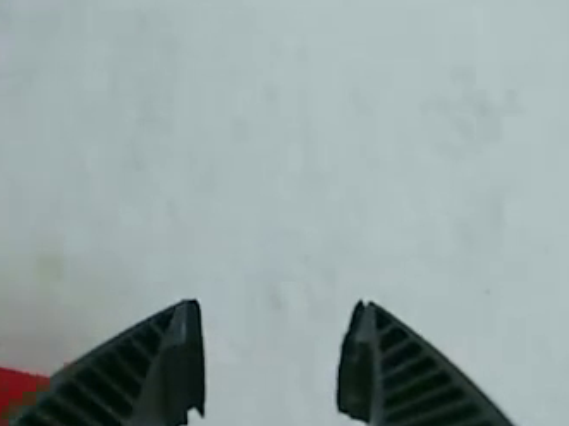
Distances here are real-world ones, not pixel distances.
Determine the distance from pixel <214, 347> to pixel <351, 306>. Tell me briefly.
About 4.1 centimetres, straight-line.
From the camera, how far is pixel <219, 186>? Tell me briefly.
Maybe 23.2 centimetres.
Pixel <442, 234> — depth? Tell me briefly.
I'd estimate 23.7 centimetres.
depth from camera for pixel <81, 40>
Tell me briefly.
24.7 centimetres, roughly.
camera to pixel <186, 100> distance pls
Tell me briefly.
The depth is 24.2 centimetres.
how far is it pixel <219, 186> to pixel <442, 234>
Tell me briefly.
About 6.8 centimetres apart.
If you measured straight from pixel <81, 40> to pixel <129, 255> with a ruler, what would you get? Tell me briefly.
That's roughly 7.6 centimetres.
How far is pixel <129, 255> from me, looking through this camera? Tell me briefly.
Maybe 22.0 centimetres.
